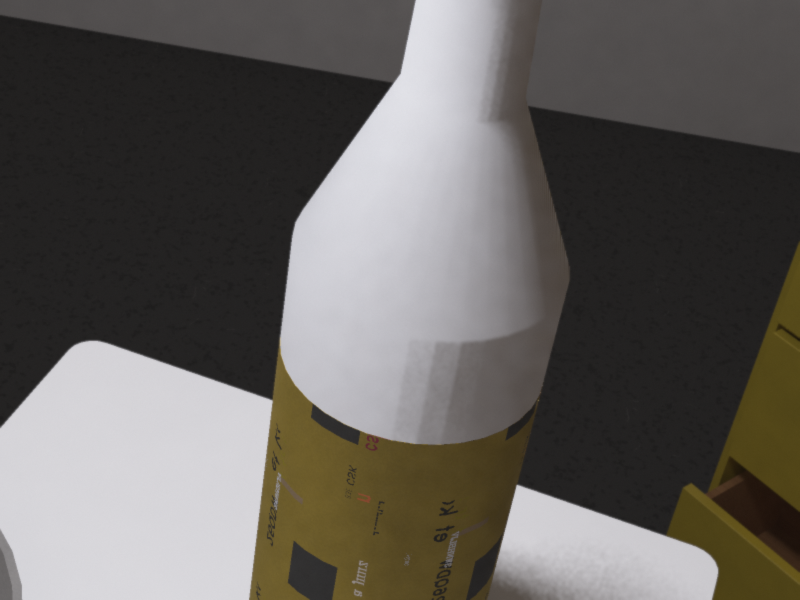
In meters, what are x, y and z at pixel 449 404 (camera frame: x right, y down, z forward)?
(0.013, 0.027, 0.402)

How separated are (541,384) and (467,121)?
3.52 inches

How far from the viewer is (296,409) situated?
1.392 ft

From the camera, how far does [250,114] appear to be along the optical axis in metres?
2.541

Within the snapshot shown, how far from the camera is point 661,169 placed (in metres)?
2.585

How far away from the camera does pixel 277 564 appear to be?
46.1 centimetres

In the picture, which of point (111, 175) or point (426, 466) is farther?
point (111, 175)

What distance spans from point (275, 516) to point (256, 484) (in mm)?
147

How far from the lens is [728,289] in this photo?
2.335 m

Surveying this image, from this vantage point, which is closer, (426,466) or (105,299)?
(426,466)

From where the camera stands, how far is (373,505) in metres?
0.424

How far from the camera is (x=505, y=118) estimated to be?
1.239 feet

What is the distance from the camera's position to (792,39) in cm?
256.8

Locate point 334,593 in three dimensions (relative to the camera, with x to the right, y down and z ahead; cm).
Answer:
(-1.9, 8.6, 44.9)

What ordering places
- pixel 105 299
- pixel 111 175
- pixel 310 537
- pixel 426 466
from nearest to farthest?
pixel 426 466
pixel 310 537
pixel 105 299
pixel 111 175

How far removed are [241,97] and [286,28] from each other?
0.161 metres

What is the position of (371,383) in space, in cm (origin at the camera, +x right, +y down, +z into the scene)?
(-0.7, 2.2, 40.0)

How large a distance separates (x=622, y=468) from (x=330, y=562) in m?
1.578

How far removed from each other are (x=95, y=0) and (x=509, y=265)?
238.4 cm

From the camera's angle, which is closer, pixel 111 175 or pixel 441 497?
pixel 441 497

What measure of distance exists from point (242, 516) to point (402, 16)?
6.908 ft

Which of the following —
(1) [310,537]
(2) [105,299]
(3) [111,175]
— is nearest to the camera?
(1) [310,537]

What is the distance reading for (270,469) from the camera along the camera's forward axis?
1.485ft
